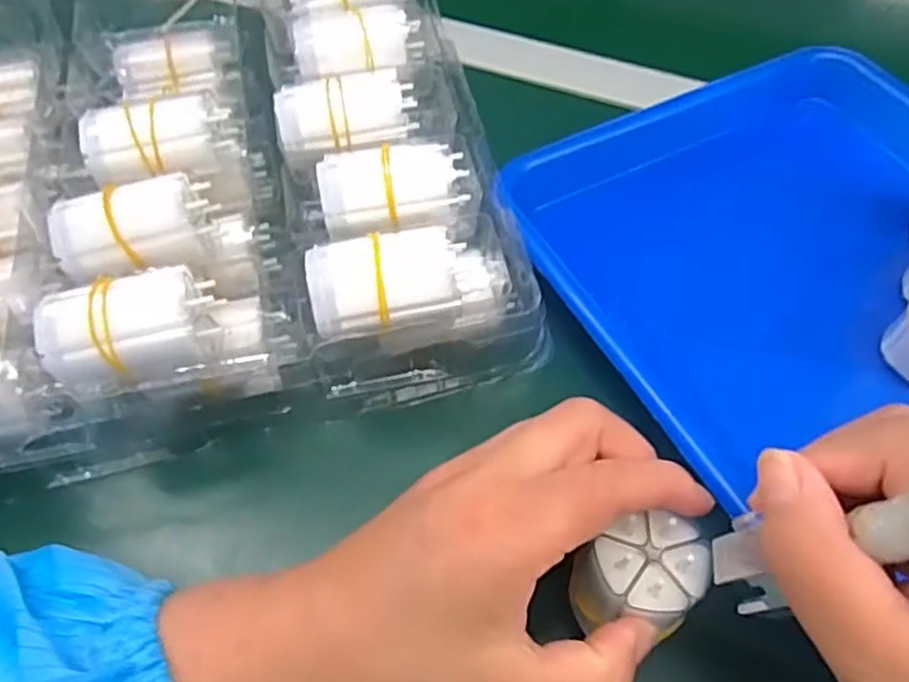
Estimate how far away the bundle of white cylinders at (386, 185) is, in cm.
31.4
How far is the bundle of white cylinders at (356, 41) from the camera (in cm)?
36.5
